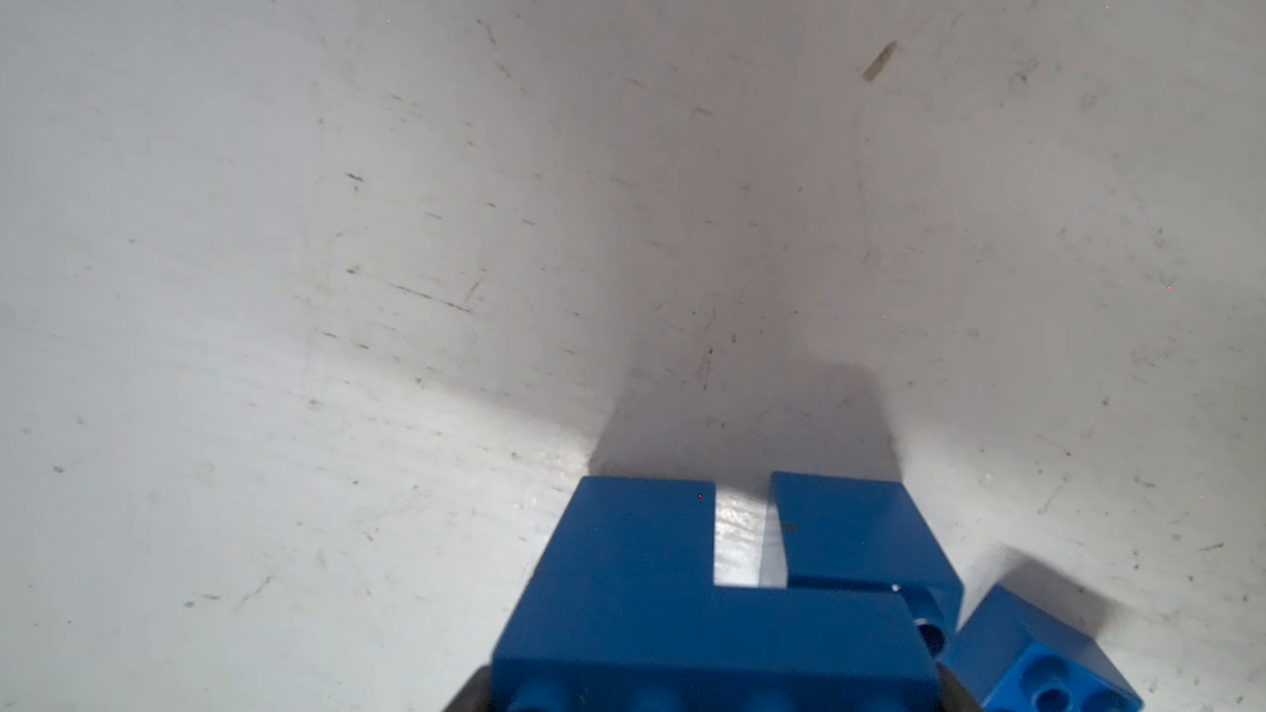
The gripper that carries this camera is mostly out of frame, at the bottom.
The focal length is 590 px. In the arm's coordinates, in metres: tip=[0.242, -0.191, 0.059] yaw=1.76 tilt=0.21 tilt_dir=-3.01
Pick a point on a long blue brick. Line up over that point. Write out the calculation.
Long blue brick: pixel (689, 625)
Where the gripper would land: (706, 690)
Offset right in the image ≈ -0.002 m
Offset up in the image ≈ 0.016 m
Image right, in the arm's axes = (cos(yaw), sin(yaw)) = (cos(1.76), sin(1.76)) = (-0.188, 0.982)
Image up, in the arm's axes = (-sin(yaw), cos(yaw)) = (-0.982, -0.188)
Move = offset right × image right + offset up × image up = -0.002 × (-0.188, 0.982) + 0.016 × (-0.982, -0.188) = (-0.015, -0.005) m
New position = tip + move = (0.242, -0.191) + (-0.015, -0.005) = (0.227, -0.196) m
Distance to move = √((-0.015)² + (-0.005)²) = 0.016 m
Already lined up (within 0.02 m)? 0.016 < 0.02, so yes
